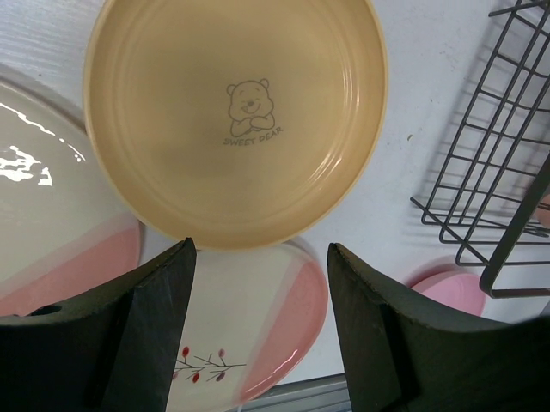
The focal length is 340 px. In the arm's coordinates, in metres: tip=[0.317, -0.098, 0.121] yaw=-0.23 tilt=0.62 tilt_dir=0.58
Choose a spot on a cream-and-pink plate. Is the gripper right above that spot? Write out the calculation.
Cream-and-pink plate: pixel (70, 238)
Spot straight below the gripper: (198, 172)
Error right in the picture ≈ -0.089 m
Error up in the picture ≈ -0.033 m
Picture right, in the arm's axes = (cos(yaw), sin(yaw)) = (cos(-0.23), sin(-0.23)) = (0.974, -0.228)
Picture up, in the arm's axes = (-sin(yaw), cos(yaw)) = (0.228, 0.974)
Move = error right * picture right + error up * picture up = -0.089 * (0.974, -0.228) + (-0.033) * (0.228, 0.974) = (-0.094, -0.012) m
Target = tip + move = (0.317, -0.098) + (-0.094, -0.012) = (0.223, -0.110) m
Distance to move = sqrt((-0.094)^2 + (-0.012)^2) = 0.095 m
Lined up (within 0.02 m)? 0.095 >= 0.02, so no
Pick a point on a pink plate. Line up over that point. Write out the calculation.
Pink plate: pixel (455, 289)
Spot straight below the gripper: (198, 172)
Error right in the picture ≈ 0.334 m
Error up in the picture ≈ -0.215 m
Picture right, in the arm's axes = (cos(yaw), sin(yaw)) = (cos(-0.23), sin(-0.23)) = (0.974, -0.228)
Picture up, in the arm's axes = (-sin(yaw), cos(yaw)) = (0.228, 0.974)
Move = error right * picture right + error up * picture up = 0.334 * (0.974, -0.228) + (-0.215) * (0.228, 0.974) = (0.276, -0.286) m
Target = tip + move = (0.317, -0.098) + (0.276, -0.286) = (0.593, -0.384) m
Distance to move = sqrt(0.276^2 + (-0.286)^2) = 0.397 m
Lined up already (within 0.02 m)? 0.397 >= 0.02, so no
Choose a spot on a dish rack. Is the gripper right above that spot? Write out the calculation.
Dish rack: pixel (491, 178)
Spot straight below the gripper: (198, 172)
Error right in the picture ≈ 0.340 m
Error up in the picture ≈ -0.053 m
Picture right, in the arm's axes = (cos(yaw), sin(yaw)) = (cos(-0.23), sin(-0.23)) = (0.974, -0.228)
Picture up, in the arm's axes = (-sin(yaw), cos(yaw)) = (0.228, 0.974)
Move = error right * picture right + error up * picture up = 0.340 * (0.974, -0.228) + (-0.053) * (0.228, 0.974) = (0.319, -0.129) m
Target = tip + move = (0.317, -0.098) + (0.319, -0.129) = (0.636, -0.227) m
Distance to move = sqrt(0.319^2 + (-0.129)^2) = 0.344 m
Lined up (within 0.02 m)? 0.344 >= 0.02, so no
